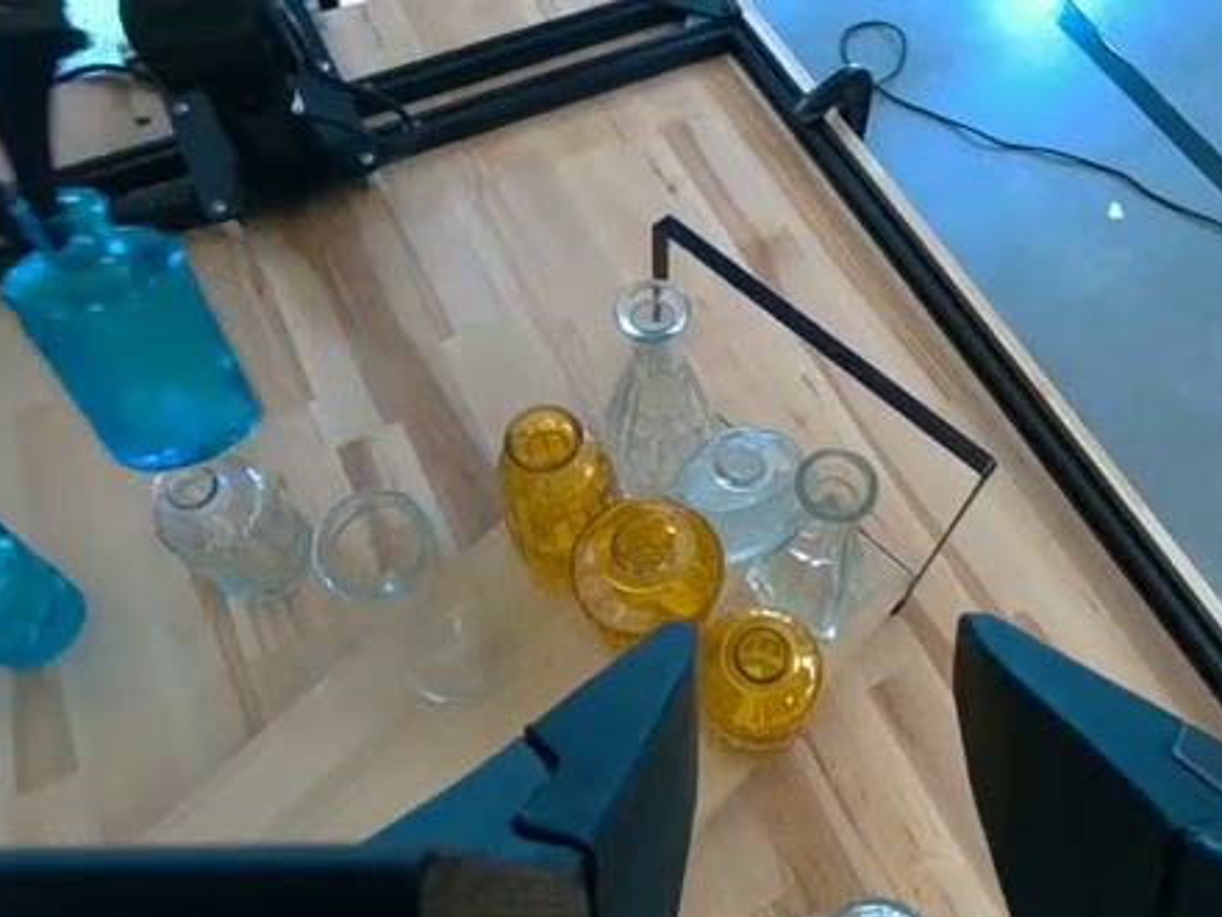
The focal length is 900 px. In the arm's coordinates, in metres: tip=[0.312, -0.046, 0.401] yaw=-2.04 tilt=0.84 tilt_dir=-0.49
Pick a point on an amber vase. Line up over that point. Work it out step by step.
Amber vase: at (556, 487)
Spot straight below the gripper: (749, 898)
Gap right in the picture ≈ -0.093 m
Gap up in the picture ≈ 0.165 m
Picture right, in the arm's axes = (cos(yaw), sin(yaw)) = (cos(-2.04), sin(-2.04)) = (-0.452, -0.892)
Picture up, in the arm's axes = (-sin(yaw), cos(yaw)) = (0.892, -0.452)
Move = gap right × picture right + gap up × picture up = -0.093 × (-0.452, -0.892) + 0.165 × (0.892, -0.452) = (0.189, 0.008) m
Goal = tip + move = (0.312, -0.046) + (0.189, 0.008) = (0.501, -0.038) m
Length of the move = √(0.189² + 0.008²) = 0.189 m
Already lined up (within 0.02 m)? 0.189 ≥ 0.02, so no
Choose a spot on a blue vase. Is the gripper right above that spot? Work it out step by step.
Blue vase: at (106, 304)
Spot straight below the gripper: (749, 898)
Gap right in the picture ≈ -0.245 m
Gap up in the picture ≈ 0.183 m
Picture right, in the arm's axes = (cos(yaw), sin(yaw)) = (cos(-2.04), sin(-2.04)) = (-0.452, -0.892)
Picture up, in the arm's axes = (-sin(yaw), cos(yaw)) = (0.892, -0.452)
Move = gap right × picture right + gap up × picture up = -0.245 × (-0.452, -0.892) + 0.183 × (0.892, -0.452) = (0.274, 0.136) m
Goal = tip + move = (0.312, -0.046) + (0.274, 0.136) = (0.586, 0.090) m
Length of the move = √(0.274² + 0.136²) = 0.306 m
Lined up (within 0.02 m)? 0.306 ≥ 0.02, so no
